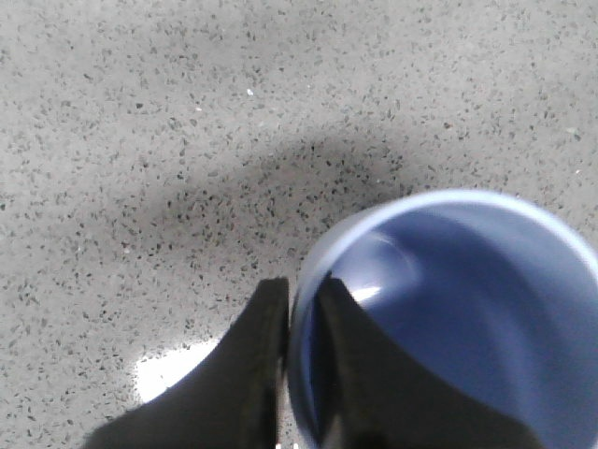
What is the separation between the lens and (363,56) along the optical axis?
21.5cm

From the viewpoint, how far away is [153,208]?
8.04 inches

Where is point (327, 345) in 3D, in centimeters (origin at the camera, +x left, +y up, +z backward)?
(-0.6, -2.9, -9.3)

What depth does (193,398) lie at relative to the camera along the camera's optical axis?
6.8cm

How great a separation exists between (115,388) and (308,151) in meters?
0.134

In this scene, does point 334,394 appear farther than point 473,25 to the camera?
No

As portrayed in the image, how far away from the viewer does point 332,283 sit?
11.4cm

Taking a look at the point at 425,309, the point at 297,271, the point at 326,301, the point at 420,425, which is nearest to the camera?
the point at 420,425

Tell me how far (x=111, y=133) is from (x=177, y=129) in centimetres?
2.9

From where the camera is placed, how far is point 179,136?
8.13 inches

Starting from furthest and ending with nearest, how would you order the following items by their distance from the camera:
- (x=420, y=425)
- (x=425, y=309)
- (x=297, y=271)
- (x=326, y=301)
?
(x=297, y=271) → (x=425, y=309) → (x=326, y=301) → (x=420, y=425)

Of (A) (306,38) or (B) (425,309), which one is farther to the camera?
(A) (306,38)

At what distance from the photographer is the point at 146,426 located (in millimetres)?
61

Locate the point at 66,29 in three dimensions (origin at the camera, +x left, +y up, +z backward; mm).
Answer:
(103, 77, -205)

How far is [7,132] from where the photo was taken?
0.201 meters

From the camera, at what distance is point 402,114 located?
21.5 centimetres

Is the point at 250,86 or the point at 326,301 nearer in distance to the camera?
the point at 326,301

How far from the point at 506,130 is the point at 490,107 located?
0.045 ft

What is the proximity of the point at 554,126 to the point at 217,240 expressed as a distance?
168 millimetres

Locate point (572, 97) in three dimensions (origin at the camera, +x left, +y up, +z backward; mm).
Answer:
(-131, 51, -222)

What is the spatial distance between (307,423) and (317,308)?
26mm

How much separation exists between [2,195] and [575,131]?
0.862 ft

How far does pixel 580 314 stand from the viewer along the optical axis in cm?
12.4
